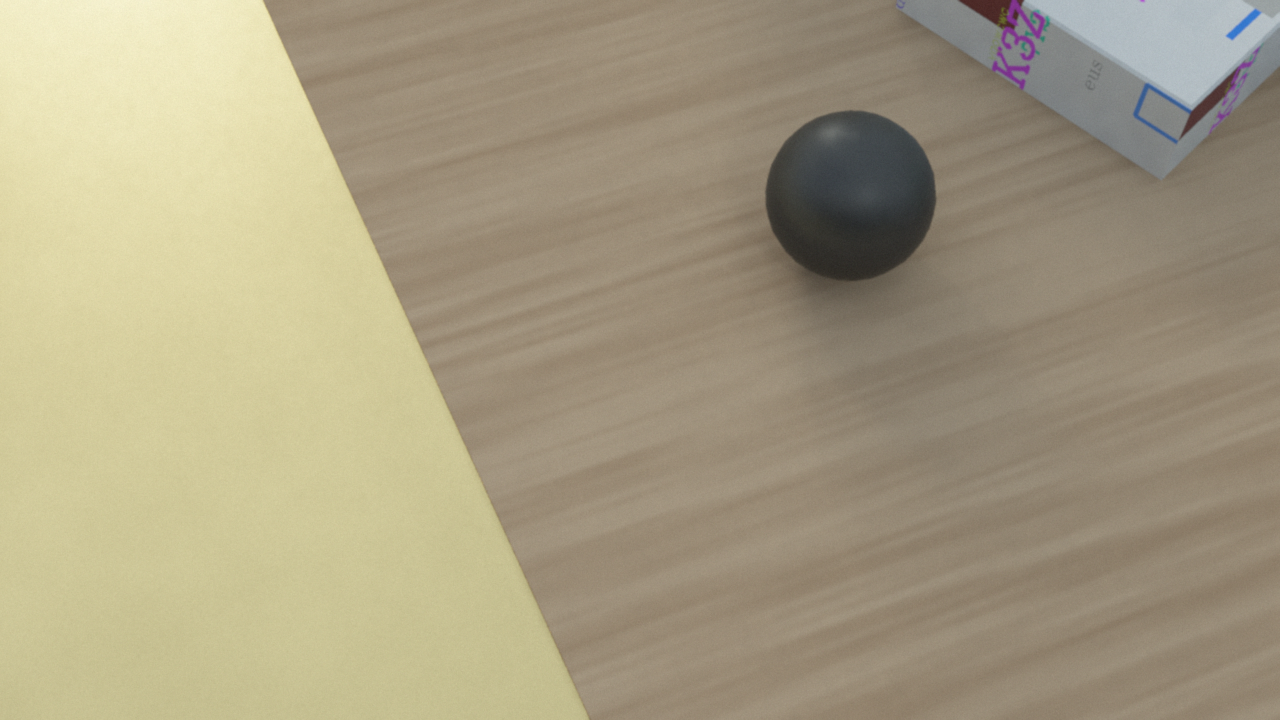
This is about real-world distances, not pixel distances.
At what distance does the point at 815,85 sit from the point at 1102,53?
0.239 ft

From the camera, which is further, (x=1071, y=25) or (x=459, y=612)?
(x=1071, y=25)

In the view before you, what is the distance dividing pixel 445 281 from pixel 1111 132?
0.569 feet

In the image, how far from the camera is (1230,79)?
1.534ft

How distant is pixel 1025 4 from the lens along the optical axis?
1.552 feet

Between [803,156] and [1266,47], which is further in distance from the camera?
[1266,47]

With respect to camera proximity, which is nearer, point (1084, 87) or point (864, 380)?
point (864, 380)

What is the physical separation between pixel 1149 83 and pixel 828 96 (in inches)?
3.17

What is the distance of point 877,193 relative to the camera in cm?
42.2

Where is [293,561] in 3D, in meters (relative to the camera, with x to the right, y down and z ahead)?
(-0.074, 0.043, 0.401)

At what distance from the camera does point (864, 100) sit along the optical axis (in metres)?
0.49

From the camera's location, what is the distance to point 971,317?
0.45m

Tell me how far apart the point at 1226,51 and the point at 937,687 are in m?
0.18

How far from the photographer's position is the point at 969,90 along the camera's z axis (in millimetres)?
492

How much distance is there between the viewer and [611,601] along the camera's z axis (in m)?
0.40

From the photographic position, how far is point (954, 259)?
458mm

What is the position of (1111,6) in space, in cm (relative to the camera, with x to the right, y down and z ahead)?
(11.9, -8.9, 47.4)
